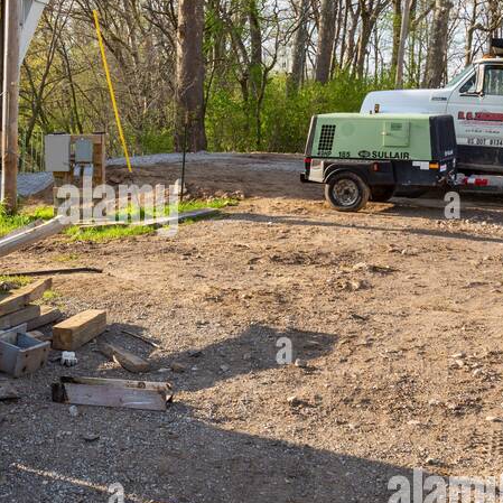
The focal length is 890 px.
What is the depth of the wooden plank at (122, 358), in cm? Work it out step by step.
Endpoints: (99, 347), (152, 370)
Physical size ~ 42.9 cm
Size in the image = sqrt((152 - 99)**2 + (370 - 347)**2) = 58 px
Distance from the camera = focal length * physical size / size in the image = 890 * 42.9 / 58 = 658.3 cm
